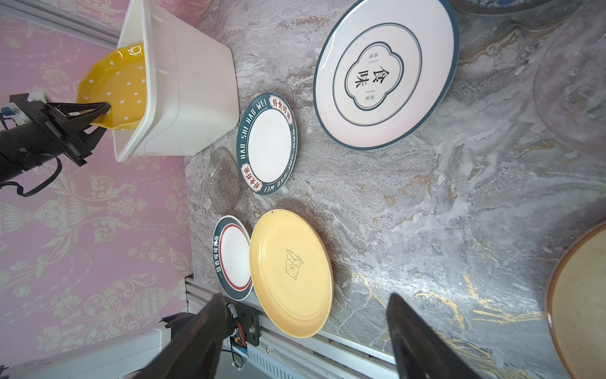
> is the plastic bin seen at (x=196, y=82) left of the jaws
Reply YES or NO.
YES
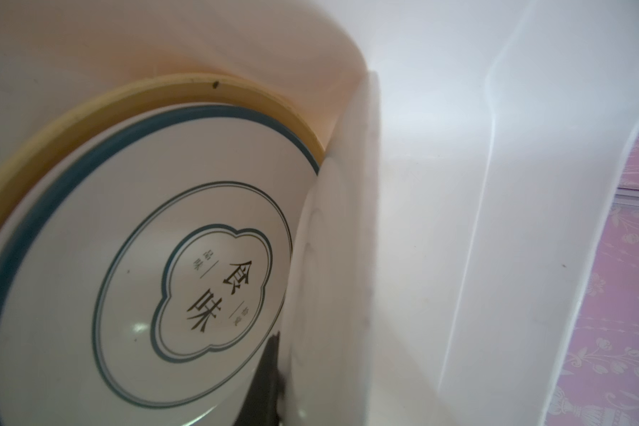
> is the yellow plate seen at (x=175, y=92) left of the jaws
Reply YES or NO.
YES
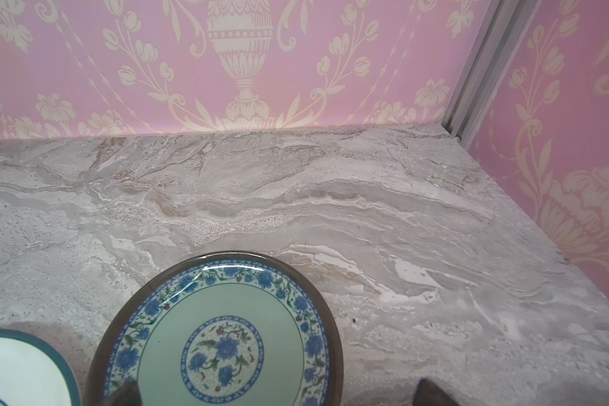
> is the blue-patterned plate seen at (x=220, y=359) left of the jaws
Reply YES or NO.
YES
